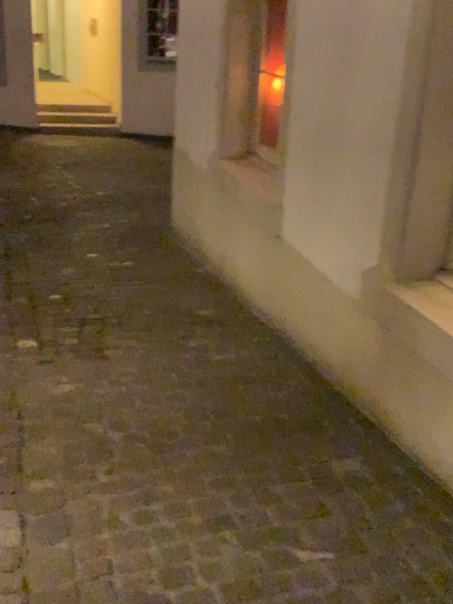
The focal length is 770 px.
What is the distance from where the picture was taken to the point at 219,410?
9.94 feet

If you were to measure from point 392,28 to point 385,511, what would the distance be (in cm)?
163

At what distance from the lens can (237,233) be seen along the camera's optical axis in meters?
4.51

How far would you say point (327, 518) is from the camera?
7.47ft

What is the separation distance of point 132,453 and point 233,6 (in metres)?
3.04

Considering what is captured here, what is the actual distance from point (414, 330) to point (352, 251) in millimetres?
614

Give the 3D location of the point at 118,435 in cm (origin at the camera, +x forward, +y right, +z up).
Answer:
(283, -39, -49)

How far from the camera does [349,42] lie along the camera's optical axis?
301 cm

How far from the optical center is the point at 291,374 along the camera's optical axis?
3.39m

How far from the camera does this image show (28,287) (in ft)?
15.3

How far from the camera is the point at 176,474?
255cm

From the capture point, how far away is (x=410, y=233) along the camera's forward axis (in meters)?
2.71

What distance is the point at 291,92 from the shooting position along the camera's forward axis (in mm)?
3633

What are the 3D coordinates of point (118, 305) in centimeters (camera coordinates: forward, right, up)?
(436, -61, -2)

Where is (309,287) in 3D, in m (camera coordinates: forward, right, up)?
(3.53, 0.38, 0.07)
